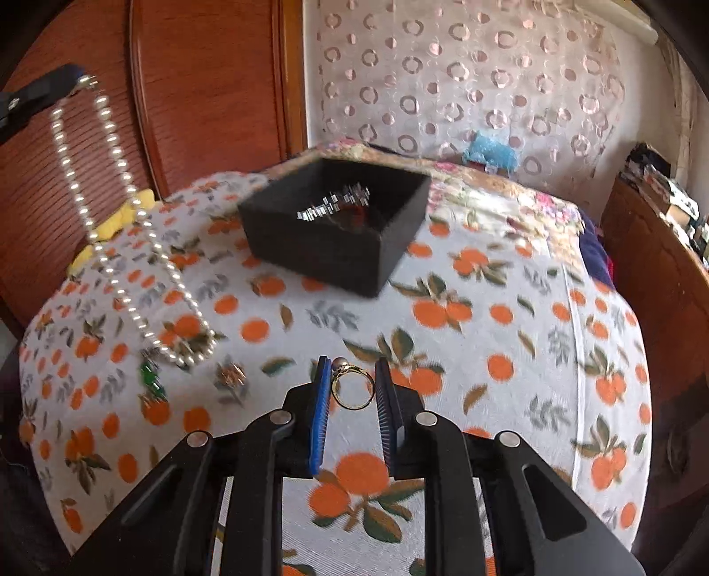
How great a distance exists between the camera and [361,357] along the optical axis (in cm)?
16.9

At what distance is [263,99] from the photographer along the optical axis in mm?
961

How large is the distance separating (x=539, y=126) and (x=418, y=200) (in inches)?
75.44

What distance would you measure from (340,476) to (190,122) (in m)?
1.112

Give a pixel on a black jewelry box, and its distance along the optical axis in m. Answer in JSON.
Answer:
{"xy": [337, 231], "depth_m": 0.171}

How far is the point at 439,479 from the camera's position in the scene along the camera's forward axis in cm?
5.2

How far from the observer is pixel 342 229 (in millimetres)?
168

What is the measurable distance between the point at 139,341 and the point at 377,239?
20.5 centimetres

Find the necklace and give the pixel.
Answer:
(137, 202)

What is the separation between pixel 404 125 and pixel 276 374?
6.873ft

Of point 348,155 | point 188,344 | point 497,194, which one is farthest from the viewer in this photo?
point 348,155

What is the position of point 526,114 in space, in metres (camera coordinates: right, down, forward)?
(1.167, -1.242, 1.241)

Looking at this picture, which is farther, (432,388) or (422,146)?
(422,146)

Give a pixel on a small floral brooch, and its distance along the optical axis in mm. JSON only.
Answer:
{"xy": [231, 377], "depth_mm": 156}

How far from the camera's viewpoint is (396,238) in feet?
0.630

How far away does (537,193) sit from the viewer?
102.7 centimetres

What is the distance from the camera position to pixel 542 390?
0.143 meters

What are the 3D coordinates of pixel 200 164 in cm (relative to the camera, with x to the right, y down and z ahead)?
(-59.4, -52.2, 84.3)

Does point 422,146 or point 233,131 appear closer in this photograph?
point 233,131

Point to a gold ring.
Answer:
[352, 390]

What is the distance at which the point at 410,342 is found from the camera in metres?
0.175
